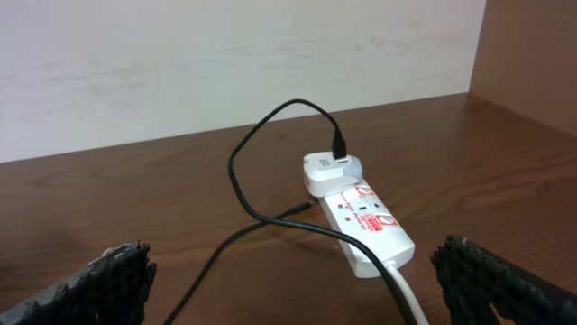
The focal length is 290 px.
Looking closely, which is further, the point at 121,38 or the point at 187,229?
the point at 121,38

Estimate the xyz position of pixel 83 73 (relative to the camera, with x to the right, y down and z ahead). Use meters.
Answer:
(-0.353, -0.153, 0.506)

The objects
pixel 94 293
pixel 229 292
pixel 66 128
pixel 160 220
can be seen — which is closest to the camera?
pixel 94 293

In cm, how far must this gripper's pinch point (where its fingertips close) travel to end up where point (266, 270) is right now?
21.5

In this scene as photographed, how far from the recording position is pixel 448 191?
14.58 inches

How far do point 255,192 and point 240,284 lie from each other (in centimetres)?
14.5

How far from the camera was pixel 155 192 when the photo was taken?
42.9 cm

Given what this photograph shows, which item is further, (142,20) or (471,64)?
(471,64)

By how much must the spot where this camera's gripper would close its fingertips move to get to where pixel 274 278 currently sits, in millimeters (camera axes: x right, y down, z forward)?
(-11, 80, 191)

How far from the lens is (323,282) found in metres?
0.278

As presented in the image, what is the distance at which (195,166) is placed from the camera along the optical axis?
1.581 ft

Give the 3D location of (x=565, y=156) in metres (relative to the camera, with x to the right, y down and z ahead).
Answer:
(0.398, -0.006, 0.412)

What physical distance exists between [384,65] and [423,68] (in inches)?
3.61

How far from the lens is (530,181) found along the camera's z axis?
37.3 centimetres

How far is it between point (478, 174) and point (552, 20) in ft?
1.033

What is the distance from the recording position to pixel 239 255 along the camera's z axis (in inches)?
12.43

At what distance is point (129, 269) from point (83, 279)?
0.053 feet

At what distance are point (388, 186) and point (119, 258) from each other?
0.359 metres

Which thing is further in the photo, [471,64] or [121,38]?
[471,64]

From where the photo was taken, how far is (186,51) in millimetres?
521

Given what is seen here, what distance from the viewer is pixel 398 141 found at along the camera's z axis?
492 mm

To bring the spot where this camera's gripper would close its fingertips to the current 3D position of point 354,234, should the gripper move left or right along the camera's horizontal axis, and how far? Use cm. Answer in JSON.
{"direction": "right", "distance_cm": 6.7}

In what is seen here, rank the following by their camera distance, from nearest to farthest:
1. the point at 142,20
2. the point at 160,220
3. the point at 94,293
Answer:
the point at 94,293 < the point at 160,220 < the point at 142,20

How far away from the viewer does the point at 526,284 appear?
6.1cm

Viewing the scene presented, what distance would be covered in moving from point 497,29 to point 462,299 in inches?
27.07

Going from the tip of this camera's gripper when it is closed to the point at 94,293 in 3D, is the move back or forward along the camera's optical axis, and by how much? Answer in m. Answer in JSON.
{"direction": "back", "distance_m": 0.023}

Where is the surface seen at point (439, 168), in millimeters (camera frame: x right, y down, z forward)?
(220, 10, 417)
